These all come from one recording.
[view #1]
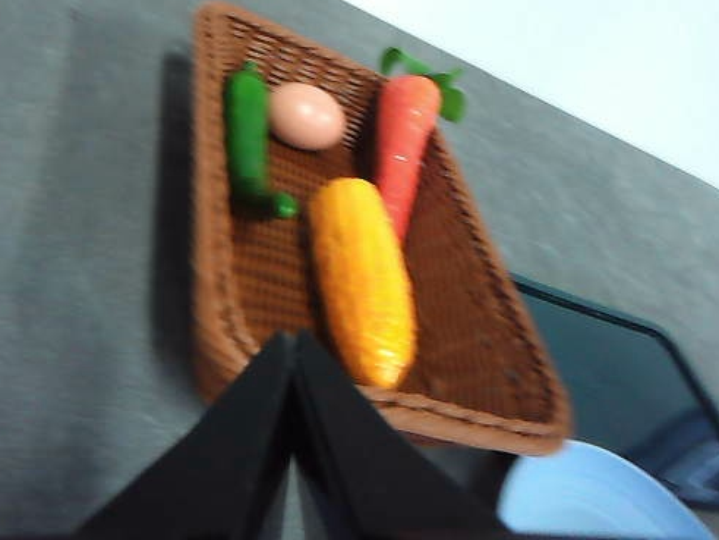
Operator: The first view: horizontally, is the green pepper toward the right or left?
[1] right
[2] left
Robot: [2] left
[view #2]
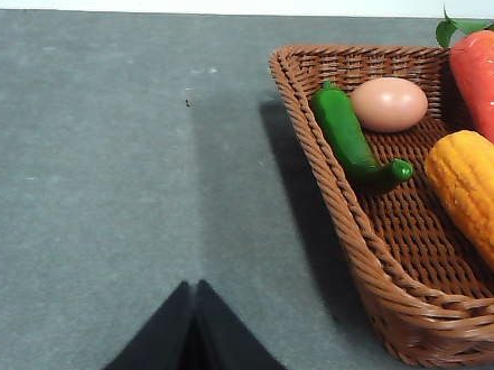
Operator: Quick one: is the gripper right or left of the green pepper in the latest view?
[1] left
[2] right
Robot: [1] left
